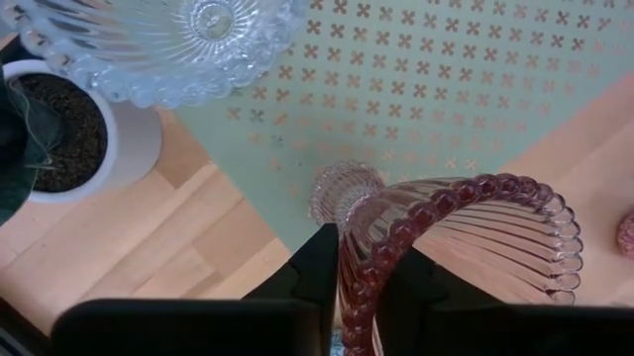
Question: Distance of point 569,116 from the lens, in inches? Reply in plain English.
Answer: Relative to the camera, point 569,116 sits at a depth of 6.6 in.

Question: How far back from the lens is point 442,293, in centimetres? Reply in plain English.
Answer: Point 442,293 is at a depth of 6.1 cm.

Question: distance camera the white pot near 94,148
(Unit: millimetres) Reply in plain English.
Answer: Measured from the camera, the white pot near 94,148 is 219 mm away.

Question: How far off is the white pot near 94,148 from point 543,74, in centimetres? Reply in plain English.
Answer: Straight-line distance, point 543,74 to the white pot near 94,148: 27.8 cm.

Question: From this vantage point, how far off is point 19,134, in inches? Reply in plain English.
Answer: Point 19,134 appears at a camera distance of 6.4 in.

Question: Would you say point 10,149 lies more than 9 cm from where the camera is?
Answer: yes

